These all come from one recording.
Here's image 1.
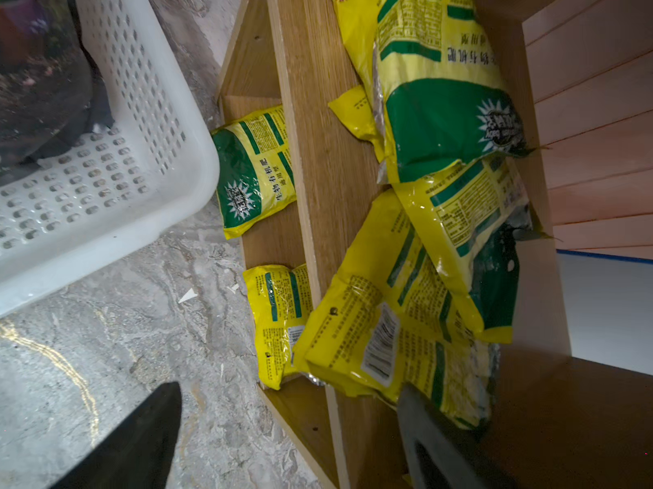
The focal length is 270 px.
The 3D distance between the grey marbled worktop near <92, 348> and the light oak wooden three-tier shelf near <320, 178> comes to 251 millimeters.
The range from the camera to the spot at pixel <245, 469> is 287 millimeters.
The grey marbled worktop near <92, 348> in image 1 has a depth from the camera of 224 millimeters.
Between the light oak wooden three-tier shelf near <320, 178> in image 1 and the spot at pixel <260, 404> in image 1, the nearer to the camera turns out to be the light oak wooden three-tier shelf near <320, 178> in image 1.
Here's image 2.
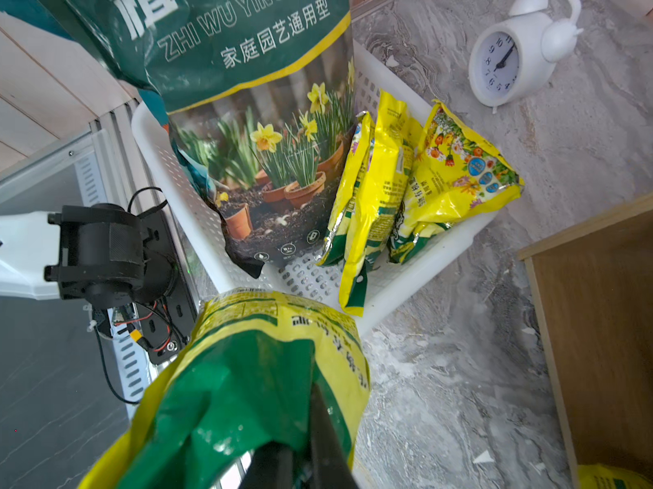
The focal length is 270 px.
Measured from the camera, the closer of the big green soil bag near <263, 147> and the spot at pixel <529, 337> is the big green soil bag near <263, 147>.
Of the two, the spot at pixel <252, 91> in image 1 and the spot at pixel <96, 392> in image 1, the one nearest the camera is the spot at pixel <96, 392> in image 1.
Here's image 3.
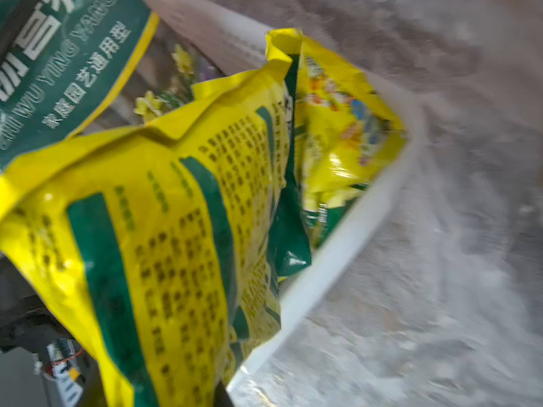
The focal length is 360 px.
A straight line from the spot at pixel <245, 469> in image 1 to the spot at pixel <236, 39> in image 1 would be 388 millimeters long.
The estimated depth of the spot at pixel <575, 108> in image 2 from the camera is 393 millimeters.
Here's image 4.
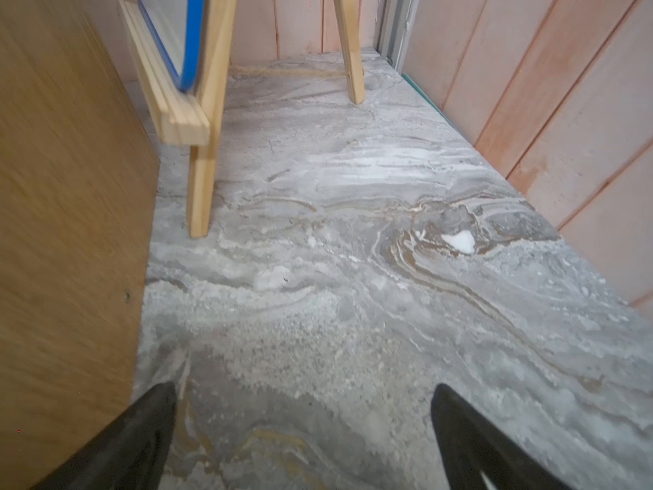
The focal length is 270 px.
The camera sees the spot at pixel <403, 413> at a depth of 138 millimeters.
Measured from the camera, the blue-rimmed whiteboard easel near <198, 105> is 143 millimeters away.
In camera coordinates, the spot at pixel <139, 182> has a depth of 192 millimeters.
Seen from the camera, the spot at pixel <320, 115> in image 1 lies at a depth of 161 millimeters.
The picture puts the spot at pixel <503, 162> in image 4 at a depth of 307 millimeters.
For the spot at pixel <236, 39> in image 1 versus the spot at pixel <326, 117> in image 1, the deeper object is the spot at pixel <236, 39> in image 1.
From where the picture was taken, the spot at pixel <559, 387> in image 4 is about 151 millimeters away.
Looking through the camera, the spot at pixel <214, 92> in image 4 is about 143 millimeters away.
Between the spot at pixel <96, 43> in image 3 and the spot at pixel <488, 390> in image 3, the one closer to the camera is the spot at pixel <96, 43> in image 3.
